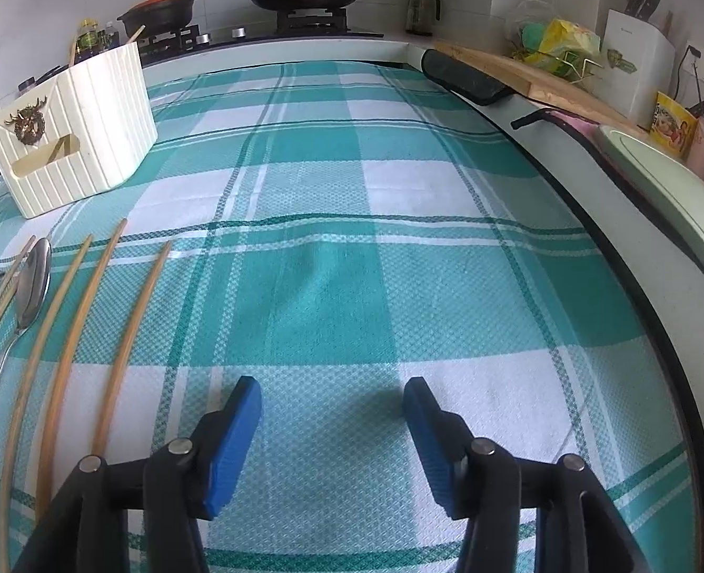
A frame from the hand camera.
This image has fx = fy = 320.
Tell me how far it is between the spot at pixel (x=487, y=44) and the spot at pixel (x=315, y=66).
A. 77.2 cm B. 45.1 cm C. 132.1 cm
B
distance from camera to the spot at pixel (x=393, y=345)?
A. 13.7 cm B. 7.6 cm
A
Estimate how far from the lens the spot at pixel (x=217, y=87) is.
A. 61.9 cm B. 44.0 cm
B
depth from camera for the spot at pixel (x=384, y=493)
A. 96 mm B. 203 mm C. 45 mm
A
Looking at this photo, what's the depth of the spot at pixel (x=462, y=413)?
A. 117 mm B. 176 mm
A
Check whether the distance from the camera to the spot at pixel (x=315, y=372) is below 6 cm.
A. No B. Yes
A
